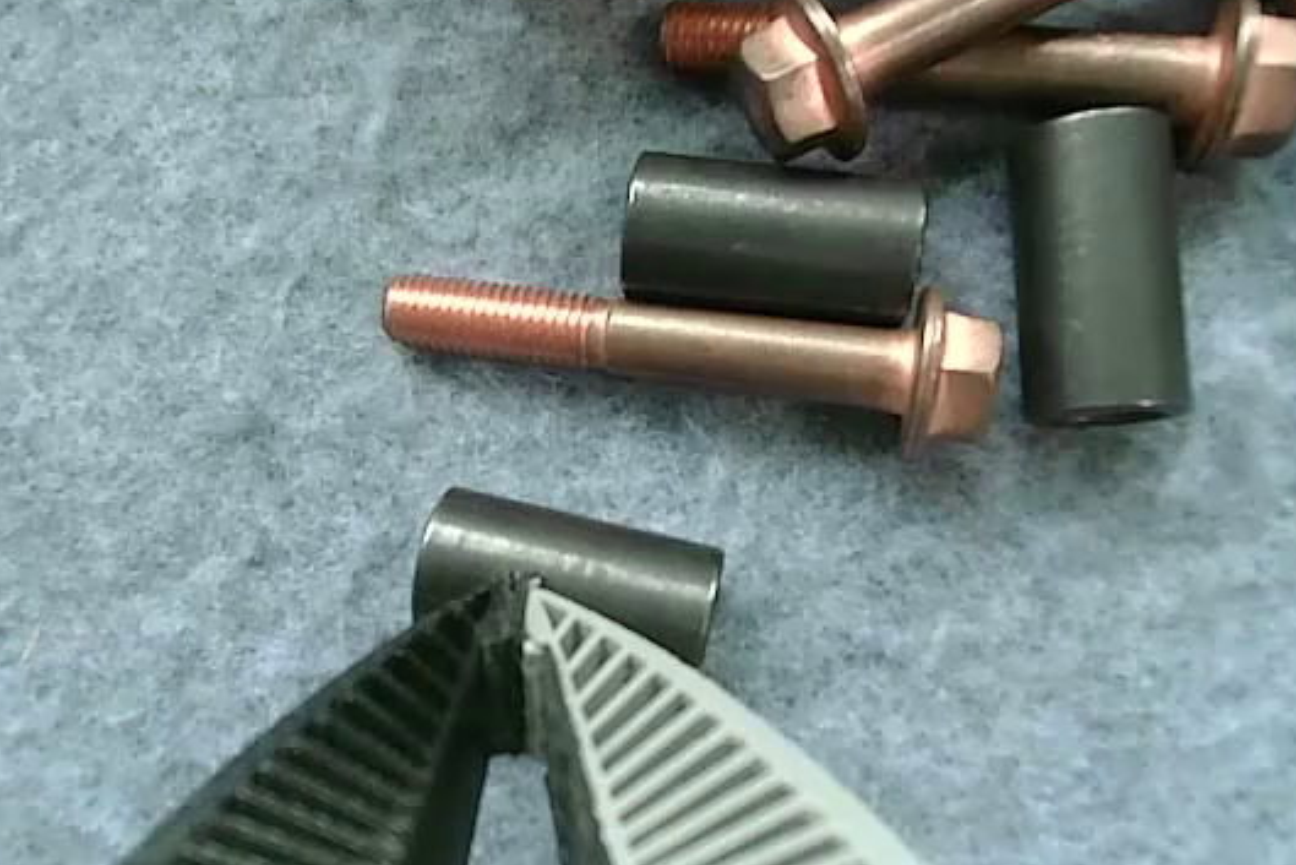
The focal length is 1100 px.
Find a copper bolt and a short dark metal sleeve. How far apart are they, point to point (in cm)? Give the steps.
Copper bolt: pixel (1233, 84), depth ~ 12.3 cm
Short dark metal sleeve: pixel (1103, 324), depth ~ 12.2 cm
Offset in the image plane ~ 3.1 cm
Depth offset = 12.3 - 12.2 = 0.1 cm
Distance = sqrt(offset in the image plane**2 + depth offset**2) = sqrt(3.1**2 + 0.1**2) = 3.1 cm
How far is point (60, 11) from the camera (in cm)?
16.0
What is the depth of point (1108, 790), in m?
0.131
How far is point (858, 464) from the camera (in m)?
0.139
